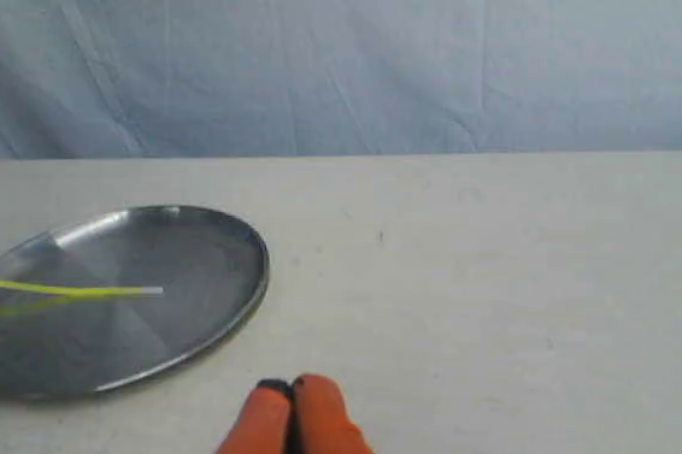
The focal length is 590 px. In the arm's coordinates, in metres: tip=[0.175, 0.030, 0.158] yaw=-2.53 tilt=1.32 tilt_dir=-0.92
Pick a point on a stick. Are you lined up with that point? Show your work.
Stick: pixel (57, 290)
Spot straight below the gripper: below the picture
Offset right in the picture ≈ -0.228 m
Offset up in the picture ≈ 0.328 m
Picture right, in the arm's axes = (cos(yaw), sin(yaw)) = (cos(-2.53), sin(-2.53)) = (-0.819, -0.574)
Picture up, in the arm's axes = (-sin(yaw), cos(yaw)) = (0.574, -0.819)
Move = offset right × picture right + offset up × picture up = -0.228 × (-0.819, -0.574) + 0.328 × (0.574, -0.819) = (0.375, -0.138) m
New position = tip + move = (0.175, 0.030) + (0.375, -0.138) = (0.550, -0.108) m
Length of the move = √(0.375² + (-0.138)²) = 0.400 m
Lined up (within 0.02 m)? 0.400 ≥ 0.02, so no
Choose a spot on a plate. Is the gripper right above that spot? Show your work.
Plate: pixel (213, 258)
Spot straight below the gripper: below the picture
Offset right in the picture ≈ -0.095 m
Offset up in the picture ≈ 0.355 m
Picture right, in the arm's axes = (cos(yaw), sin(yaw)) = (cos(-2.53), sin(-2.53)) = (-0.819, -0.574)
Picture up, in the arm's axes = (-sin(yaw), cos(yaw)) = (0.574, -0.819)
Move = offset right × picture right + offset up × picture up = -0.095 × (-0.819, -0.574) + 0.355 × (0.574, -0.819) = (0.282, -0.236) m
New position = tip + move = (0.175, 0.030) + (0.282, -0.236) = (0.457, -0.206) m
Length of the move = √(0.282² + (-0.236)²) = 0.368 m
Lined up (within 0.02 m)? 0.368 ≥ 0.02, so no
